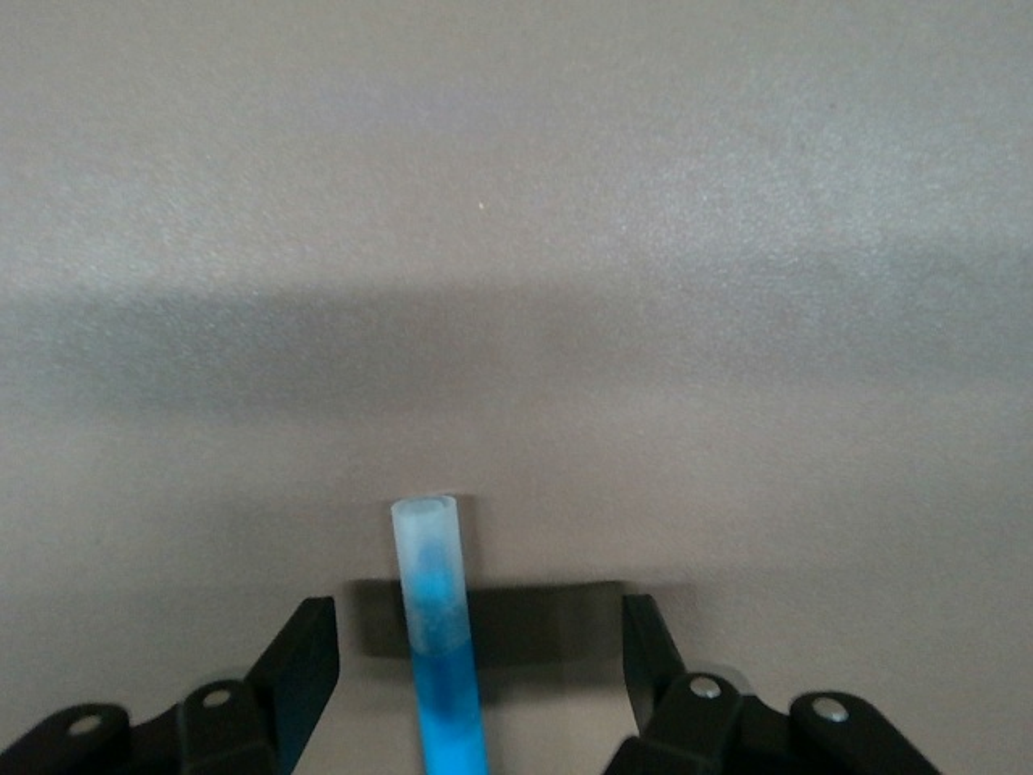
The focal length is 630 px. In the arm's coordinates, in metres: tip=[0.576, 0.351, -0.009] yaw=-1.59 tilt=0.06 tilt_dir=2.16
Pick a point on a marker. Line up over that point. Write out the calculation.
Marker: at (436, 648)
Going straight down, the gripper lands at: (479, 617)
Error right in the image ≈ -0.008 m
Error up in the image ≈ 0.001 m
Image right, in the arm's axes = (cos(yaw), sin(yaw)) = (cos(-1.59), sin(-1.59)) = (-0.019, -1.000)
Image up, in the arm's axes = (-sin(yaw), cos(yaw)) = (1.000, -0.019)
Move = error right × image right + error up × image up = -0.008 × (-0.019, -1.000) + 0.001 × (1.000, -0.019) = (0.001, 0.008) m
Goal = tip + move = (0.576, 0.351) + (0.001, 0.008) = (0.577, 0.359) m
Length of the move = √(0.001² + 0.008²) = 0.008 m
Lined up already (within 0.02 m)? 0.008 < 0.02, so yes
